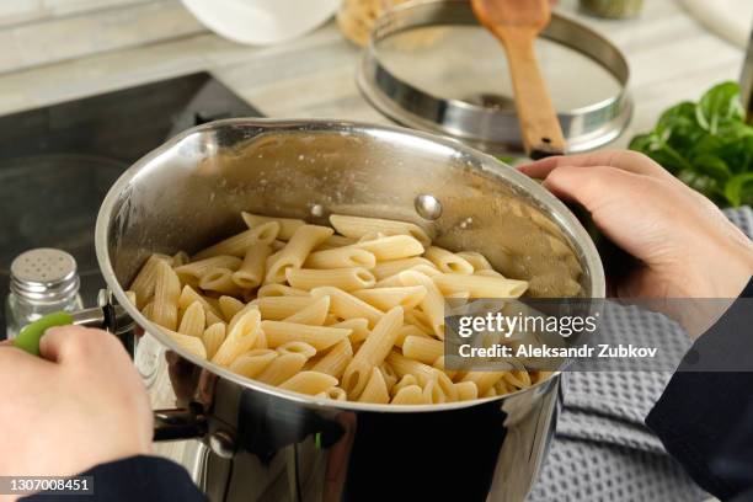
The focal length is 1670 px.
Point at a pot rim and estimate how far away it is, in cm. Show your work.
Pixel: (338, 126)
Endpoints: (95, 244), (597, 255)
Apparent size = sqrt((597 - 95)^2 + (255 - 244)^2) = 502 px
Physical size ≈ 24.7 cm
Distance = focal length * physical size / apparent size = 1670 * 24.7 / 502 = 82.2 cm
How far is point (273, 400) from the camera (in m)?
0.71
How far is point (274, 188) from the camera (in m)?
0.90
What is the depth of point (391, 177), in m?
0.89
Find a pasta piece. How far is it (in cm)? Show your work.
Pixel: (377, 228)
Endpoints: (330, 222), (428, 236)
Apparent size = sqrt((428 - 330)^2 + (236 - 222)^2) = 99 px
Physical size ≈ 5.4 cm
Distance = focal length * physical size / apparent size = 1670 * 5.4 / 99 = 91.1 cm
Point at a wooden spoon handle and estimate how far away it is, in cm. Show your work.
Pixel: (532, 95)
Endpoints: (513, 27), (548, 155)
Apparent size = sqrt((548 - 513)^2 + (155 - 27)^2) = 133 px
Physical size ≈ 8.7 cm
Distance = focal length * physical size / apparent size = 1670 * 8.7 / 133 = 109.2 cm
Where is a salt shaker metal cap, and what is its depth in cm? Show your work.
Pixel: (44, 276)
Endpoints: (11, 274), (78, 276)
Apparent size = sqrt((78 - 11)^2 + (276 - 274)^2) = 67 px
Physical size ≈ 3.5 cm
Distance = focal length * physical size / apparent size = 1670 * 3.5 / 67 = 87.2 cm
